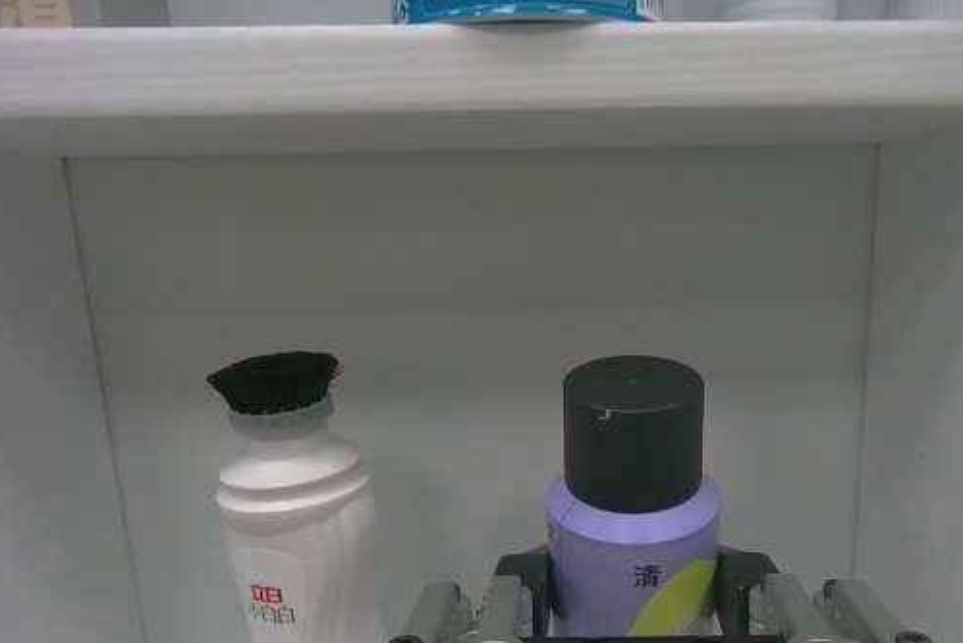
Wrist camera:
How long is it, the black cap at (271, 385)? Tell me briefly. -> That's around 30 mm.
